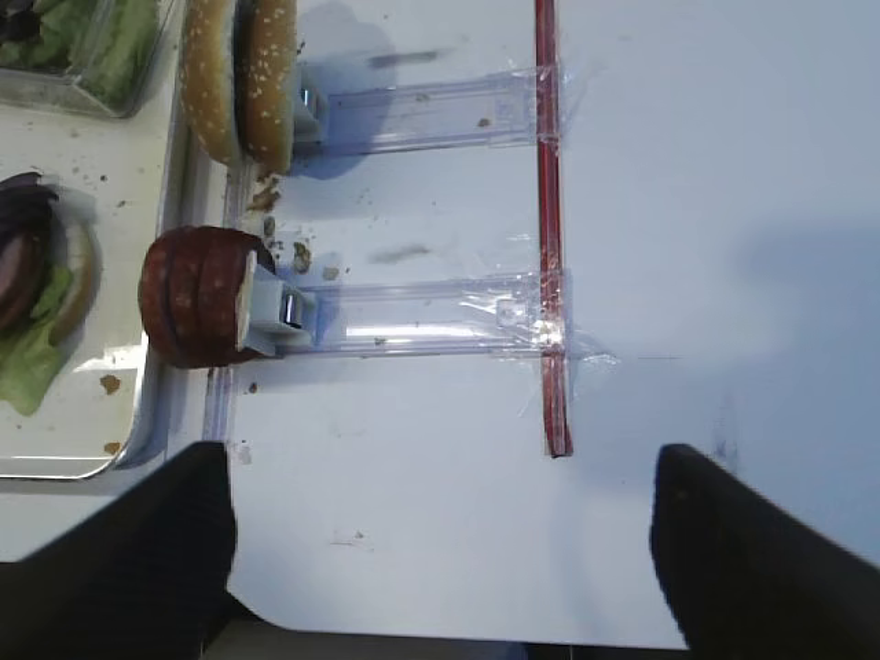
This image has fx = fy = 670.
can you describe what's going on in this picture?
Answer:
it's a view down at a white work surface with burger ingredients along the left side, including buns, a stack of reddish-brown rounds and some lettuce. two clear plastic tracks are taped down on the surface, and crumbs are scattered around. dark gripper fingers show at the lower left and lower right.
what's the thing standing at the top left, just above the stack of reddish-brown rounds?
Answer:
it's a sesame seed burger bun.
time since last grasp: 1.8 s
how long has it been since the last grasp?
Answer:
it's been 1.8 s since the last grasp.
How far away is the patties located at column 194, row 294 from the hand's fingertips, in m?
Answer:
0.204
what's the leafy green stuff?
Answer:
it looks like lettuce.
